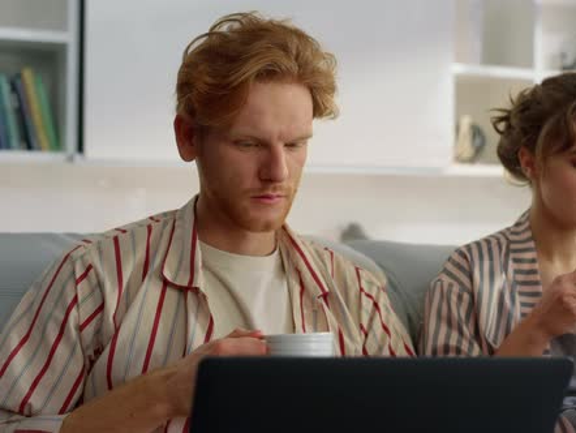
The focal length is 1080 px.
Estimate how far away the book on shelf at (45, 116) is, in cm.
299.0
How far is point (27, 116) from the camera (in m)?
2.98
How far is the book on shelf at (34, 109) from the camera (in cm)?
298.0
